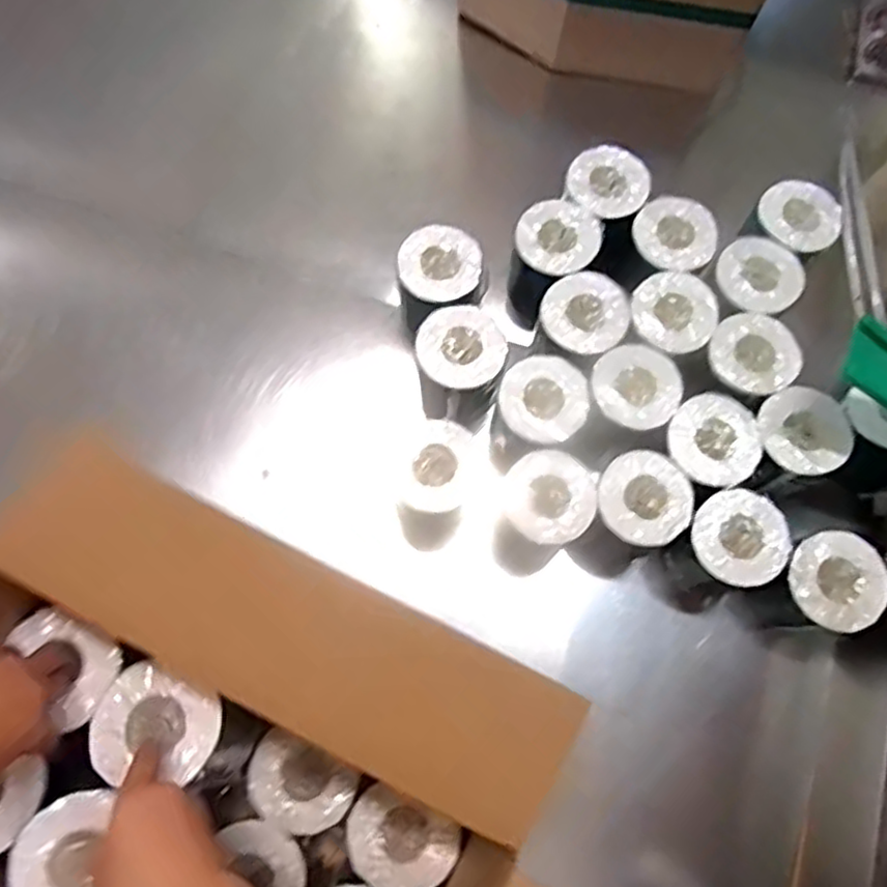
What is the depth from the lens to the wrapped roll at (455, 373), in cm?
81.2
